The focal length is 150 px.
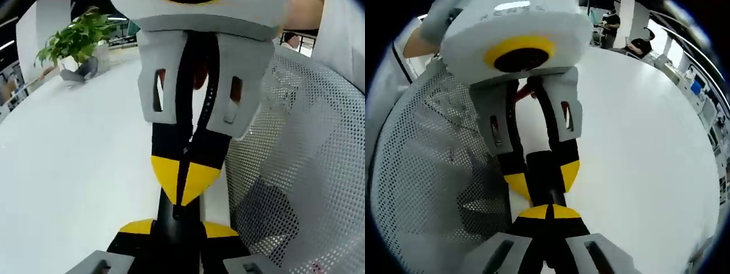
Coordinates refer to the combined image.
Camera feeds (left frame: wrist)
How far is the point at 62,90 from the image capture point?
0.43 m

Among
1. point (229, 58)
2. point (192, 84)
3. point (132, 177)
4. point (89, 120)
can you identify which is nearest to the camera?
point (229, 58)

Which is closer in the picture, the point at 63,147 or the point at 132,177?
the point at 132,177

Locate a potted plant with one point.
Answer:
(75, 39)

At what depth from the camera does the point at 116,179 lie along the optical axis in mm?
155

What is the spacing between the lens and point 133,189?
5.81 inches

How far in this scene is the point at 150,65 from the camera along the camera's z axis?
0.280 feet

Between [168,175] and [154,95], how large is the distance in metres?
0.06

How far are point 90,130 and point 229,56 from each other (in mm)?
245

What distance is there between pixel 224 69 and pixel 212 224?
10.5 cm

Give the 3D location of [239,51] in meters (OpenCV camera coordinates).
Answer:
(0.033, -0.049, 0.069)

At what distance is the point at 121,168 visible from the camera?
16.8 cm

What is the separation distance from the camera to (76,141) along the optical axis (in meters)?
0.20

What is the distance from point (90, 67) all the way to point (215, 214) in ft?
2.11

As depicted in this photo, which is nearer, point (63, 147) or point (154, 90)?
point (154, 90)

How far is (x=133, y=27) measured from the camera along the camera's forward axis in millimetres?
1251

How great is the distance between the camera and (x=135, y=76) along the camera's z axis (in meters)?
0.43

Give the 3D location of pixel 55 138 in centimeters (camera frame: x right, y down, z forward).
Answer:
(-24.8, -0.3, 20.8)

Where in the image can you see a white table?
[55, 177]

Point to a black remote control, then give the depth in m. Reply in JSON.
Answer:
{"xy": [179, 257], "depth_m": 0.081}
